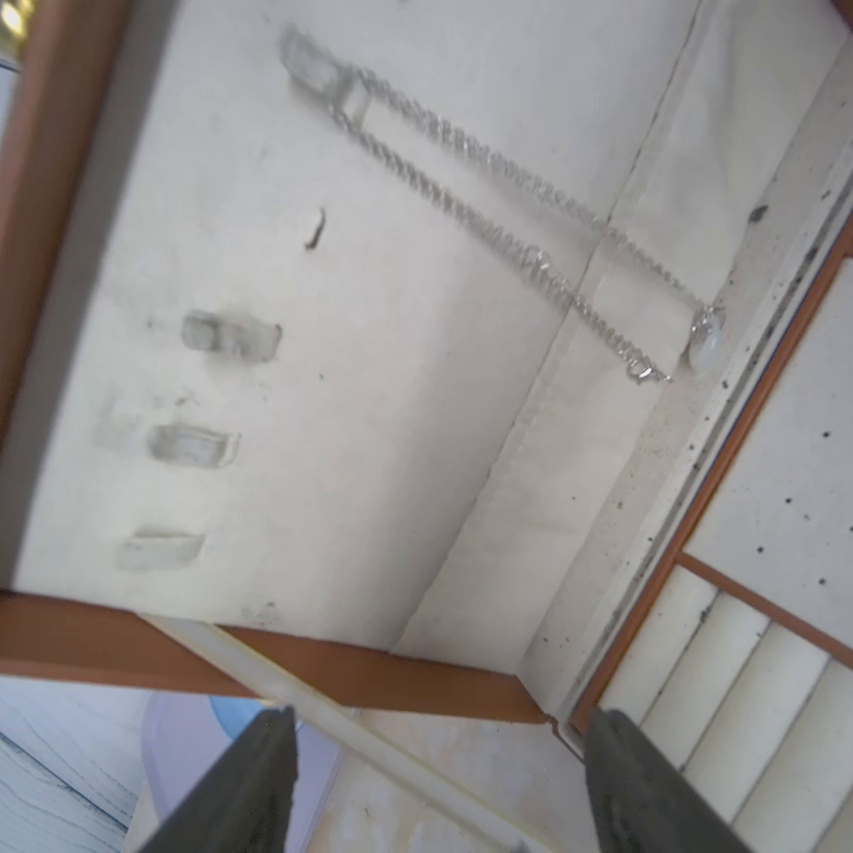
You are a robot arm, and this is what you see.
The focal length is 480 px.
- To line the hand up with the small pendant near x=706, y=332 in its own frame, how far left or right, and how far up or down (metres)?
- Right: 0.086 meters, then up: 0.052 meters.
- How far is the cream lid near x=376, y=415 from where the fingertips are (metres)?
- 0.066 meters.
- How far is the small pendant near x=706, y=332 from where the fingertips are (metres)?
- 0.129 meters.
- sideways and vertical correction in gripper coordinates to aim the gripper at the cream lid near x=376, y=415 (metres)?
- Left: 0.012 meters, then up: 0.039 meters.
